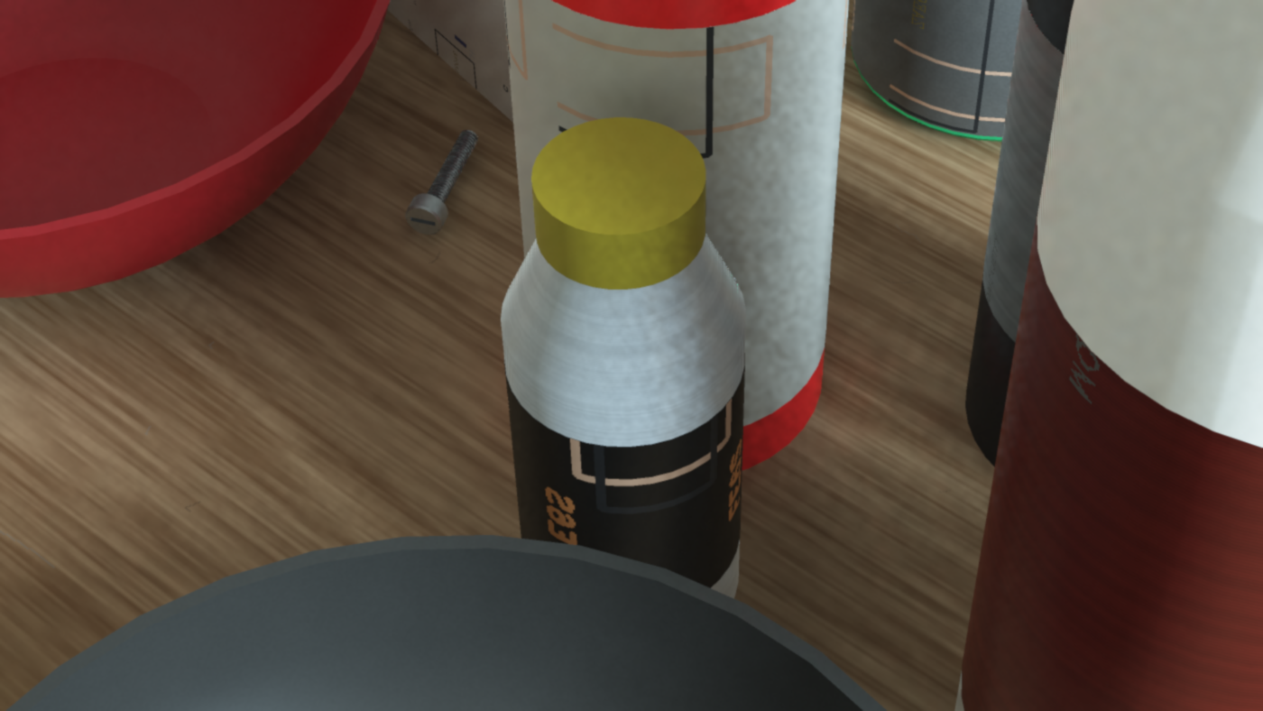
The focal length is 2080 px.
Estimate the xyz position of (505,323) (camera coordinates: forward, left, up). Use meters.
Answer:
(0.379, 0.023, 0.006)

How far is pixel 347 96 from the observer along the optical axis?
47.7 cm

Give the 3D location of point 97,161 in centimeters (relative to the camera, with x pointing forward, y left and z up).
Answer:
(52.6, 13.5, 4.9)

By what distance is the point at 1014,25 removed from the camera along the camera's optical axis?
498mm

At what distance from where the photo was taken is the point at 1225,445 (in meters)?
0.266

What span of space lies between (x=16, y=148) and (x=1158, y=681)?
1.113 feet

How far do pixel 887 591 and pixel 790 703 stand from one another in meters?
0.078

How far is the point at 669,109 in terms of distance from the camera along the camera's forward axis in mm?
378

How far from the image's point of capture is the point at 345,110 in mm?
544

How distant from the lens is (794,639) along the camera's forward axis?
0.357 metres

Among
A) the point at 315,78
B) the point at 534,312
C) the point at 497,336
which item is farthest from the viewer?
the point at 315,78

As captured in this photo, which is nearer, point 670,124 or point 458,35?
point 670,124

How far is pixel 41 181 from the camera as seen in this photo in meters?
0.521

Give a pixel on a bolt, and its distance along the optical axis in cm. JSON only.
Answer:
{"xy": [431, 204], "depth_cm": 50.5}

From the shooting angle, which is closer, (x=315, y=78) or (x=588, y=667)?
(x=588, y=667)

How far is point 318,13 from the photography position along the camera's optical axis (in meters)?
0.531

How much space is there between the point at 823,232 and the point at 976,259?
8.7 cm

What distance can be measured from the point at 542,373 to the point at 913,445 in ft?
0.398
